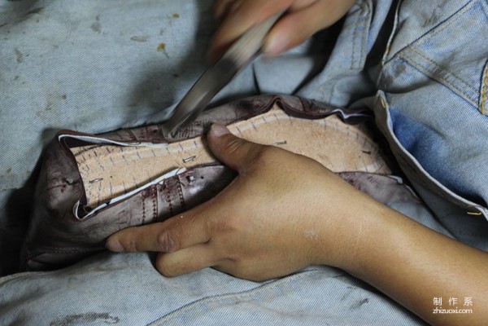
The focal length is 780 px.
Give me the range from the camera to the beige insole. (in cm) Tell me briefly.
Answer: In this image, the depth of the beige insole is roughly 59.4 centimetres.
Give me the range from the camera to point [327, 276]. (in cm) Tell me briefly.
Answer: In this image, the depth of point [327, 276] is roughly 58.9 centimetres.
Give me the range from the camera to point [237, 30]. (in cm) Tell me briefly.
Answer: In this image, the depth of point [237, 30] is roughly 55.4 centimetres.
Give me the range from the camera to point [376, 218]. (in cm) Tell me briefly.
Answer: In this image, the depth of point [376, 218] is roughly 56.8 centimetres.
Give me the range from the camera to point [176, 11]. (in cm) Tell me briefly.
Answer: In this image, the depth of point [176, 11] is roughly 63.5 centimetres.
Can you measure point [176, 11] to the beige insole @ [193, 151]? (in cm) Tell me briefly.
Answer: Measured in 3D, the distance from point [176, 11] to the beige insole @ [193, 151] is 12.3 centimetres.
